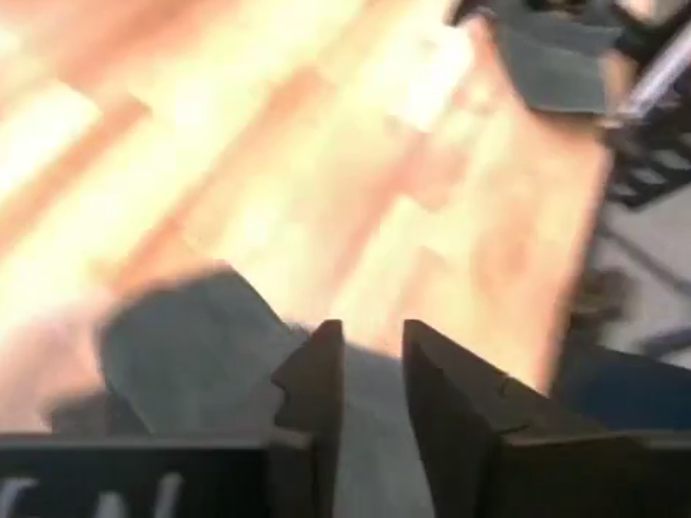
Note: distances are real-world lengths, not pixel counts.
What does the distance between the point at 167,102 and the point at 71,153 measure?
8.6cm

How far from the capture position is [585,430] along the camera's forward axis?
59 millimetres

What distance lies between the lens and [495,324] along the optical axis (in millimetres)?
427

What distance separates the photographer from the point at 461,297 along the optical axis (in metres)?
0.42

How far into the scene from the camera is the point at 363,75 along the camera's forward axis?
0.47 meters

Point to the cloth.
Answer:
(357, 430)

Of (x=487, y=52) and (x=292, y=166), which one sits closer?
(x=292, y=166)

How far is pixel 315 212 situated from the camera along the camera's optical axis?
393 mm

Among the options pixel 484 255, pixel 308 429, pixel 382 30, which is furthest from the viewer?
pixel 382 30

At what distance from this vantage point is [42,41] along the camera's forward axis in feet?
1.14

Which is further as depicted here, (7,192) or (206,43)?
(206,43)

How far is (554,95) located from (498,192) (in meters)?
0.17

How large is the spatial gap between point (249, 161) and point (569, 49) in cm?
45.1

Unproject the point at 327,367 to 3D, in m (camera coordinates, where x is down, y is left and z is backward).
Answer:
(0.019, 0.003, -0.080)

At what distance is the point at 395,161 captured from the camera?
44.8 centimetres

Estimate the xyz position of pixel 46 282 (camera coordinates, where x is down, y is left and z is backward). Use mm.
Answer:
(15, 193, -293)

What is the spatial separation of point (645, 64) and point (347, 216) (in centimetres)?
59.1

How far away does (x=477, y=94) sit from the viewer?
0.54 m
